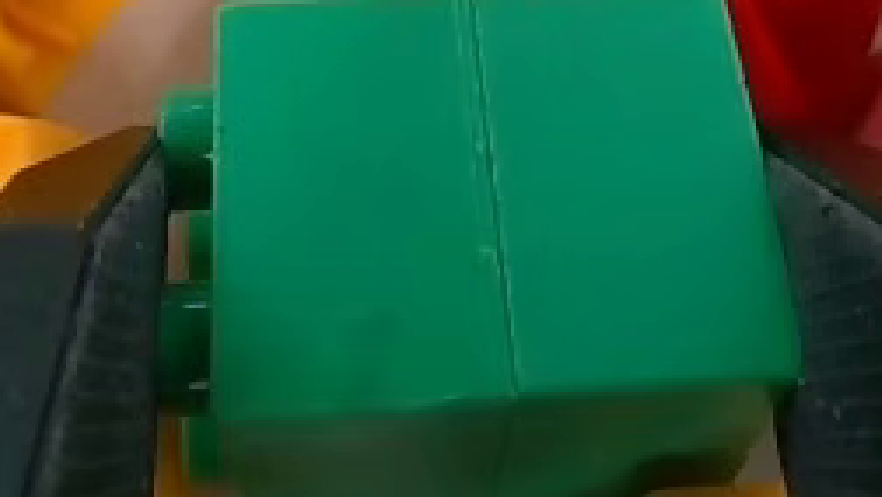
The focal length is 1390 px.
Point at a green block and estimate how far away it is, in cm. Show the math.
Location: (649, 309)
Edge pixels: (505, 255), (778, 244)
Size in the image = √((778 − 505)² + (255 − 244)²) = 273 px
Physical size ≈ 1.8 cm
Distance from the camera = focal length × physical size / size in the image = 1390 × 1.8 / 273 = 9.2 cm
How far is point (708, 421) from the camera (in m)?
0.088
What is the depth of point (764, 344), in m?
0.084
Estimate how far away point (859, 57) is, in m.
0.118
